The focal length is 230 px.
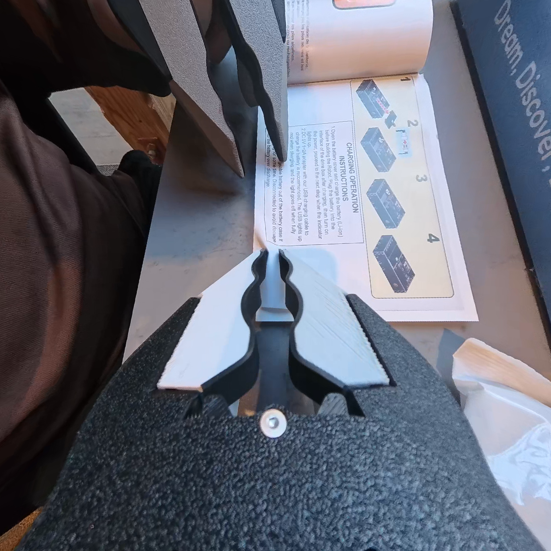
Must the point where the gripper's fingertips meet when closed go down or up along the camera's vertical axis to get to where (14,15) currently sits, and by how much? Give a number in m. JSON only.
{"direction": "up", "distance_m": 0.210}

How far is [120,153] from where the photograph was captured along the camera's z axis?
1.101 metres

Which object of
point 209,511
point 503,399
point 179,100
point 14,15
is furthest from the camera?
point 14,15

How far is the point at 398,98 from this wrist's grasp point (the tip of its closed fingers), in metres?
0.157

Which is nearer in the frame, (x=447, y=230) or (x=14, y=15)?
(x=447, y=230)

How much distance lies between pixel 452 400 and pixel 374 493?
0.034 m

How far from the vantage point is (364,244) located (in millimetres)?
153

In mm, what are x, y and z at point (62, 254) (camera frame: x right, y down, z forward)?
(-163, -16, 177)

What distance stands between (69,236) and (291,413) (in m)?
0.211

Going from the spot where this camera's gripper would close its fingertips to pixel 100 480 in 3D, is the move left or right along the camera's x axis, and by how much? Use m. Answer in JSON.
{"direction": "left", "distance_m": 0.032}

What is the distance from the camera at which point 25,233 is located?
0.164m

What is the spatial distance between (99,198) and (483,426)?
13.08 inches

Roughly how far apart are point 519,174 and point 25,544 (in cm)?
24.8

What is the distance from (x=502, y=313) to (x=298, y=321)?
13.2cm

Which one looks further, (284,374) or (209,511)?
(284,374)

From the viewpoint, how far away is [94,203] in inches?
8.74

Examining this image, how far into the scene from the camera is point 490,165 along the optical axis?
161mm

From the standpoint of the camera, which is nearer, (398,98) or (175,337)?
(175,337)

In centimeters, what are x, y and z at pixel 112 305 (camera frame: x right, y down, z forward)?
(-15.2, 2.8, 21.5)

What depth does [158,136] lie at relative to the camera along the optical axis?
0.823 meters

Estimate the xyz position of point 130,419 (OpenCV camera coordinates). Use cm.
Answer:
(-3.5, 3.5, 5.6)

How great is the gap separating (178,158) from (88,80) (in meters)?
0.177

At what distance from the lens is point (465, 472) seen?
4.8 centimetres

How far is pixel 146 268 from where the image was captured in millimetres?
168

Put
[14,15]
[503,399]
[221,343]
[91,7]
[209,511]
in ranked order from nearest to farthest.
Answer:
1. [209,511]
2. [221,343]
3. [503,399]
4. [91,7]
5. [14,15]

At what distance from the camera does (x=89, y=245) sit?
199 millimetres

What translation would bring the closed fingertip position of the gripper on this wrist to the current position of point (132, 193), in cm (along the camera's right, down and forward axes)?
(-18.7, -9.3, 15.1)
